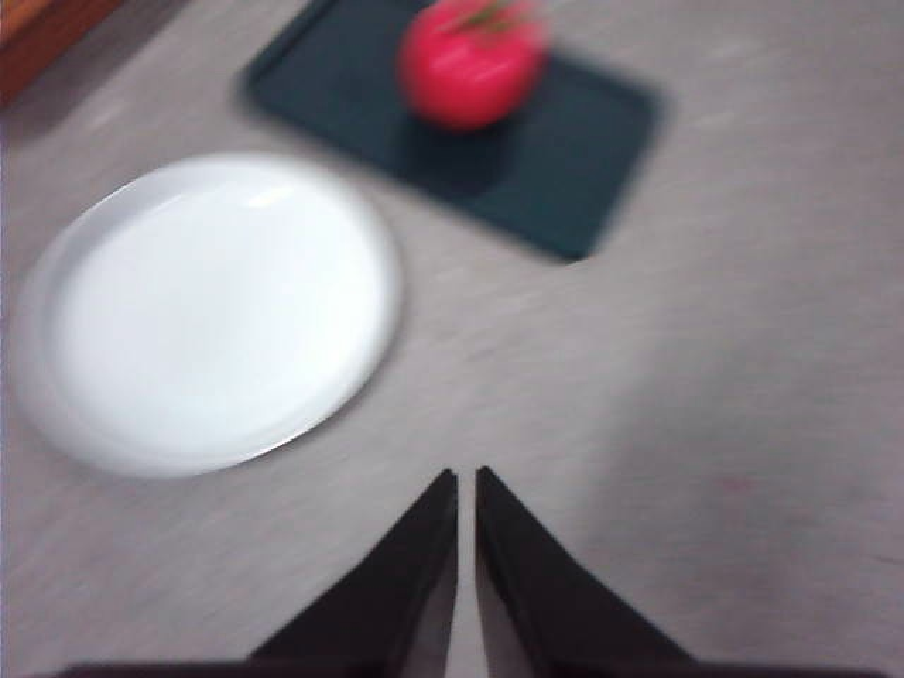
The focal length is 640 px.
<question>How far would I have to move to get from the tomato at pixel (472, 58) to the tray at pixel (564, 168) in a straight line?</question>
<answer>Approximately 3.8 inches</answer>
<question>Any idea how wide the plate at pixel (212, 310) is?</question>
<answer>Approximately 8.6 inches</answer>
<question>How far is the tray at pixel (564, 168) from me, looking through this camera?</question>
<answer>Approximately 17.0 inches</answer>
<question>How far is the plate at pixel (212, 310) from where the picture was taken?</question>
<answer>Approximately 14.1 inches</answer>
